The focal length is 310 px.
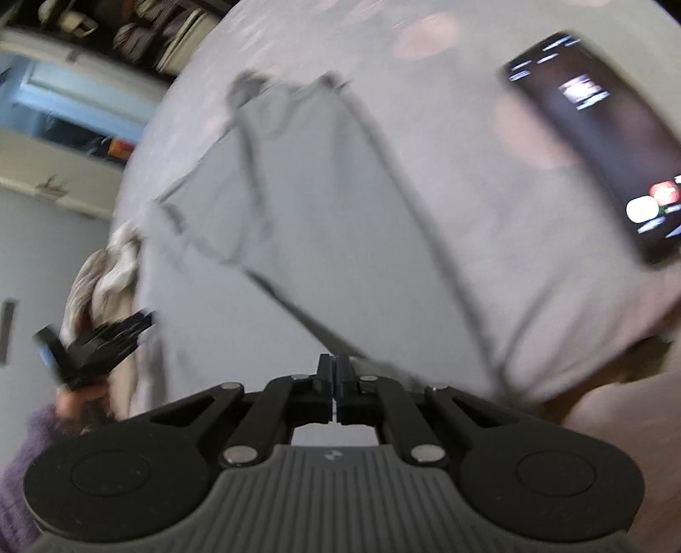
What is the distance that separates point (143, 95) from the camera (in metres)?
1.816

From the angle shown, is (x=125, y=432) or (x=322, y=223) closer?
(x=125, y=432)

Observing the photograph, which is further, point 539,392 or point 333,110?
point 333,110

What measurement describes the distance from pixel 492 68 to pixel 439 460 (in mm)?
255

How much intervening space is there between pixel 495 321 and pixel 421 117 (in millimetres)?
160

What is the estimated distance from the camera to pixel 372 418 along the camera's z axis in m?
0.091

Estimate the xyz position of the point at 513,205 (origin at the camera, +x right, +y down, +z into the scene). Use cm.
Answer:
(10.3, -4.7, 16.1)

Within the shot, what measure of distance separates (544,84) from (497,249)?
0.403 ft

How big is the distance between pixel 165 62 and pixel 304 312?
2696 mm

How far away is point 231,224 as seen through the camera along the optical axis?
0.348 metres

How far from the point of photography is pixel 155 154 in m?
0.840

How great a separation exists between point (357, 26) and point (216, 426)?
0.430 m

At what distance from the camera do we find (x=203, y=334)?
0.337 metres

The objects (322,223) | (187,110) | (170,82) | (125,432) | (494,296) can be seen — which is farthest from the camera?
(170,82)

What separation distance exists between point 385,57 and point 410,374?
11.35 inches

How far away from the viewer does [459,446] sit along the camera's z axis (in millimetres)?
63

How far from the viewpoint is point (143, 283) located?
54.1 cm

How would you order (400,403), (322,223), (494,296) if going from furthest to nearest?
(322,223) → (494,296) → (400,403)

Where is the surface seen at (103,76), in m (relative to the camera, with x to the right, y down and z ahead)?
(-1.741, -1.577, 1.505)

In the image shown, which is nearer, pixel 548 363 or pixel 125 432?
pixel 125 432

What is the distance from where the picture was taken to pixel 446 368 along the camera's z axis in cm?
16.8

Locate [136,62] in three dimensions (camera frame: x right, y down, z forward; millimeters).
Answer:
(-1594, -1800, 1694)

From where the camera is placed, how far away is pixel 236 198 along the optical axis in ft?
1.169
